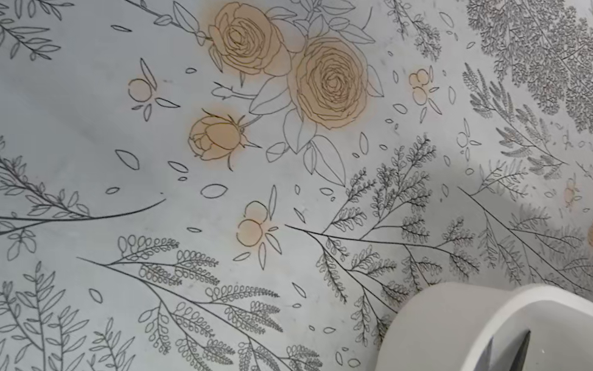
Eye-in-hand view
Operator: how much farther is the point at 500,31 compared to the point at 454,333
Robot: 2.8 inches
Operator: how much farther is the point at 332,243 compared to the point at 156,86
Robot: 1.1 inches
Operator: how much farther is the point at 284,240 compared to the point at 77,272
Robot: 1.0 inches
